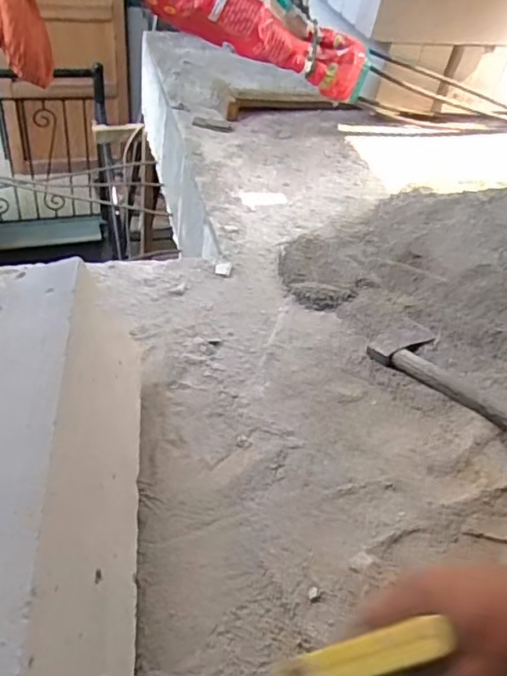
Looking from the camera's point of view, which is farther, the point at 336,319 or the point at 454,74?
the point at 454,74

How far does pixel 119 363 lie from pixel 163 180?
1088 millimetres

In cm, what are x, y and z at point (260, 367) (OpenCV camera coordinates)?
(1.1, 4.6, 92.9)

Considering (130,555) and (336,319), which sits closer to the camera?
(130,555)

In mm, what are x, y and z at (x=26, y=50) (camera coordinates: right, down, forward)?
(-505, -641, 1251)

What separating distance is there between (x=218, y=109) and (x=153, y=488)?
3.683ft

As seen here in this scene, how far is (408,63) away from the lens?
59.02 inches

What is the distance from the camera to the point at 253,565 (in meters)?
0.704

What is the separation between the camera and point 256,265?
1106 millimetres

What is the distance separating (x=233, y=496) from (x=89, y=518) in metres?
0.240

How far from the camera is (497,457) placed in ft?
2.633

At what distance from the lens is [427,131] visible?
1631mm

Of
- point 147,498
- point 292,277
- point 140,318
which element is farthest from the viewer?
point 292,277

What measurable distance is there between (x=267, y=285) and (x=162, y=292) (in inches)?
7.69

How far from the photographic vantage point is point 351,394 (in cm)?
90.9

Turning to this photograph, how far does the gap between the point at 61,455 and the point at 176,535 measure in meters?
0.239

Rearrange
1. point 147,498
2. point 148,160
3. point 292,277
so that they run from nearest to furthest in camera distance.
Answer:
point 147,498 → point 292,277 → point 148,160

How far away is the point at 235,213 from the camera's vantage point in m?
1.222

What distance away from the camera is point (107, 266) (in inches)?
41.44

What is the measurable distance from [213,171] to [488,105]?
0.889 meters

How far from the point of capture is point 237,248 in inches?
44.82

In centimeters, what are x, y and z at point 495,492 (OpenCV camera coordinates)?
(31.0, 19.7, 75.1)

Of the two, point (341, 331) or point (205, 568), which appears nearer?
point (205, 568)
